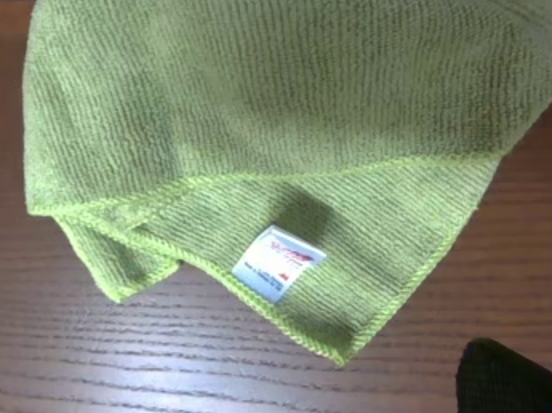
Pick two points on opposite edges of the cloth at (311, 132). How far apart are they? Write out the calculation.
True size ≈ 14.9 cm
Edges: (24, 132), (525, 132)
Size in the image = 525 − 24 = 501 px
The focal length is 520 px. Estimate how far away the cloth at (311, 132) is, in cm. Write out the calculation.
Distance = focal length × true size / size in the image = 520 × 14.9 / 501 = 15.5 cm
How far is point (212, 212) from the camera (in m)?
0.200
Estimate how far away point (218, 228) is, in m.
0.201
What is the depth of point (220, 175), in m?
0.168
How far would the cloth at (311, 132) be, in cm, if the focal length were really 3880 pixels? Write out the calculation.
Distance = focal length × true size / size in the image = 3880 × 14.9 / 501 = 115.4 cm
